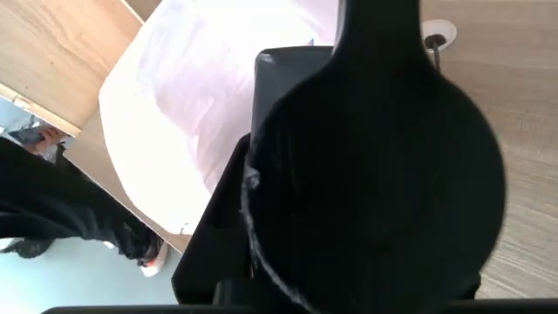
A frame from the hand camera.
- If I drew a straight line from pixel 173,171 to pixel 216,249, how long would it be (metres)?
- around 0.258 metres
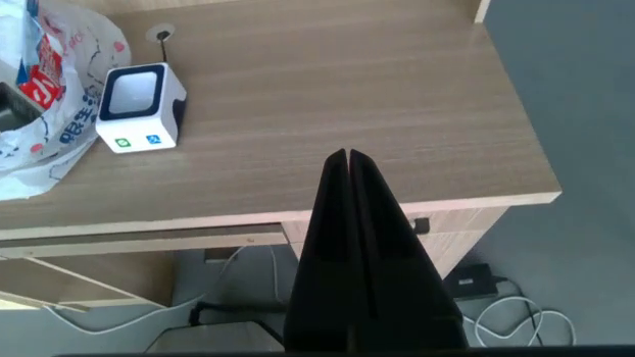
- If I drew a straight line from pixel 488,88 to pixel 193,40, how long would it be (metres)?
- around 0.515 metres
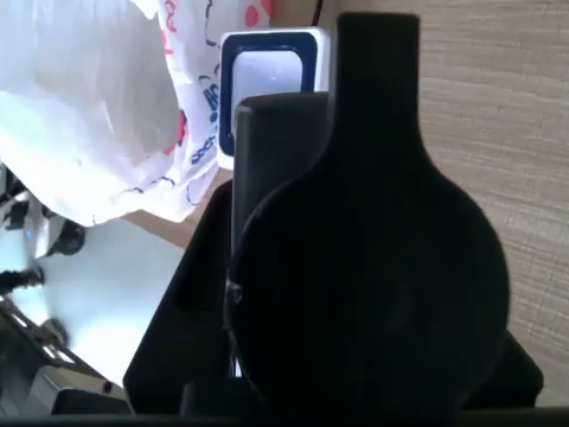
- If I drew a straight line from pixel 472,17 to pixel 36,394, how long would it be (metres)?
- around 0.562 metres
